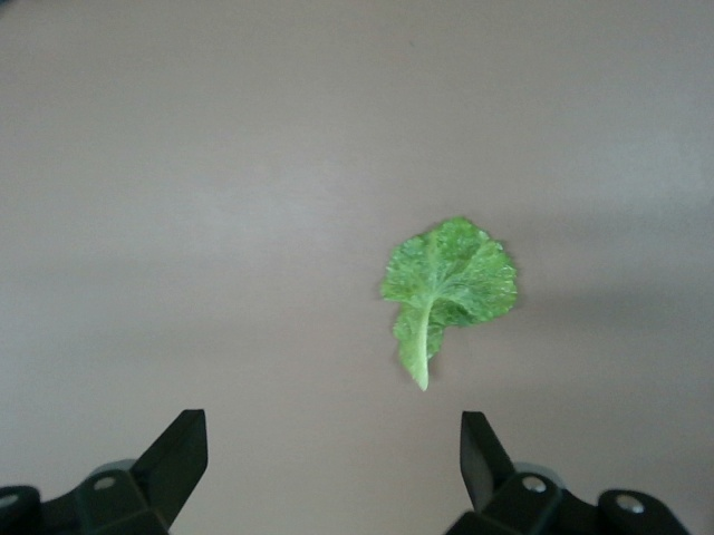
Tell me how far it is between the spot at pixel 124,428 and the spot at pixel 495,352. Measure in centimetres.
approx. 45.1 cm

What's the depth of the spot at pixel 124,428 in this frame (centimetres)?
approx. 52.7 cm

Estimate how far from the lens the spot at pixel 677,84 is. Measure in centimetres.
approx. 39.1 cm

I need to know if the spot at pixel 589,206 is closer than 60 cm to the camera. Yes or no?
yes

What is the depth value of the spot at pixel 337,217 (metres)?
approx. 0.454 m

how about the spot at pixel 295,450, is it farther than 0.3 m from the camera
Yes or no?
yes

